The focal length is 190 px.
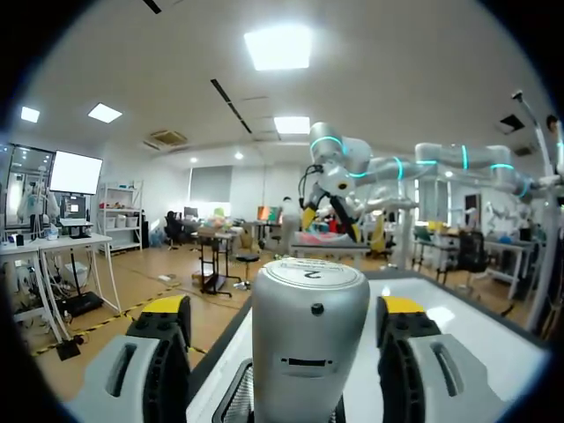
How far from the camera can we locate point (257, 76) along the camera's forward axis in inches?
69.04

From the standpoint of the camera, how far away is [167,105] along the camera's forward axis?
2038 mm

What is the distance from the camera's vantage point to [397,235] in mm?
2104

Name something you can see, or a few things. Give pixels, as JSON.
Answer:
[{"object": "silver inspection probe", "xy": [308, 335]}]

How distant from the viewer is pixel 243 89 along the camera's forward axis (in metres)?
2.007

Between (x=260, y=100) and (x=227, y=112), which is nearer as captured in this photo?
(x=260, y=100)

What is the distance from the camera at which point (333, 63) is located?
147.4 centimetres

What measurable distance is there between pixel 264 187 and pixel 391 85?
3.845 meters

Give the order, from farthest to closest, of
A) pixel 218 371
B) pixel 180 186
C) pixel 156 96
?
pixel 180 186
pixel 156 96
pixel 218 371

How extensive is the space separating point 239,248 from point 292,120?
2625mm

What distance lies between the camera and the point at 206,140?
12.171 ft

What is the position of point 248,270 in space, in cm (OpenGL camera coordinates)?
(-62.8, -88.7, -300.8)

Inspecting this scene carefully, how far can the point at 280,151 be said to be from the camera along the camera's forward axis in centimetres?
426.5

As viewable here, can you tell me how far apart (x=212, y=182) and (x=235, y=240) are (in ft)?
7.309

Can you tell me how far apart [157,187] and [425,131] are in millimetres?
6447

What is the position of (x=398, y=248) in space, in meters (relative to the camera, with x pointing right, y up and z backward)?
(1.402, -0.374, -2.013)

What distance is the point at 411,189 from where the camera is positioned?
413.8cm

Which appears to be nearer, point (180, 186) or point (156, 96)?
point (156, 96)
